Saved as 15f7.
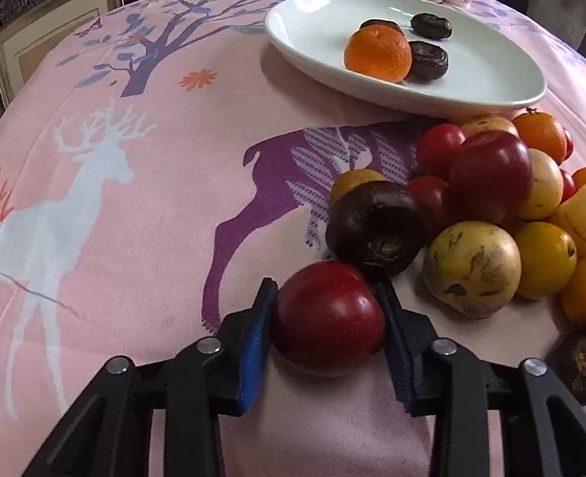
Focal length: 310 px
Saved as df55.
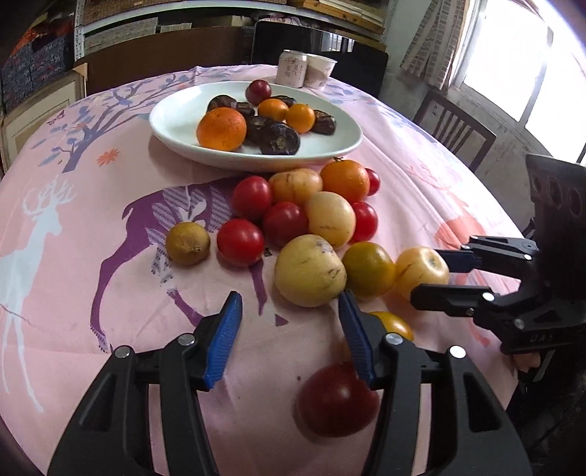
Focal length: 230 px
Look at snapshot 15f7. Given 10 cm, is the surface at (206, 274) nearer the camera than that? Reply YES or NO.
NO
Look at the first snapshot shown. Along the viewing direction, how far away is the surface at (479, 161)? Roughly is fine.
Looks like 10 cm.
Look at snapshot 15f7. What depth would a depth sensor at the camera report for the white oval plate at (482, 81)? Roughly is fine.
Looks like 21 cm.
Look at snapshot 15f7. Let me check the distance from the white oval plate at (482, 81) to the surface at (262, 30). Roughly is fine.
Approximately 23 cm.
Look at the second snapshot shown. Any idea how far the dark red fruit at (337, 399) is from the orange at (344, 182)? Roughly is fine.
That's roughly 15 cm.
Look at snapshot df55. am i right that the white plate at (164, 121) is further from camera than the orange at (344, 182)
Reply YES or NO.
YES
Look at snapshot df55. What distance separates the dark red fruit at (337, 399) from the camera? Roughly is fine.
It's 8 cm away.
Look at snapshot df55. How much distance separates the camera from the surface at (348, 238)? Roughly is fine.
It's roughly 15 cm from the lens.
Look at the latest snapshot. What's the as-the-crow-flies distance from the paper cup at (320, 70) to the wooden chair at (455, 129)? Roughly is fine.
About 67 cm, straight-line.
